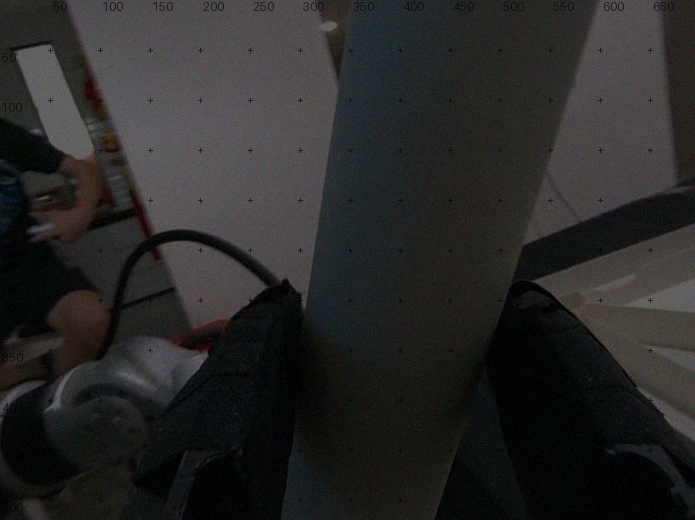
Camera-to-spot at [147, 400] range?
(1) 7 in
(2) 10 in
(2) 10 in
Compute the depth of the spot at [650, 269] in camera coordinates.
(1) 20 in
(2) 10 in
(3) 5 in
(1) 20 in
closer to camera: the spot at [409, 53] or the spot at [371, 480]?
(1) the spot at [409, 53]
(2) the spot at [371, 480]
(1) the spot at [409, 53]
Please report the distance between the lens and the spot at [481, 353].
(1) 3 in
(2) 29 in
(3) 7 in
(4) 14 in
(1) 3 in
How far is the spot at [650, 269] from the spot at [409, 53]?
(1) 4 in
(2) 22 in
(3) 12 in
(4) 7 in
(2) 22 in
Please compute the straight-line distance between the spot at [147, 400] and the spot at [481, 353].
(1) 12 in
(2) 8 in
(2) 8 in
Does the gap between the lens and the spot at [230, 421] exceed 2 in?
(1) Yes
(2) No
(1) Yes
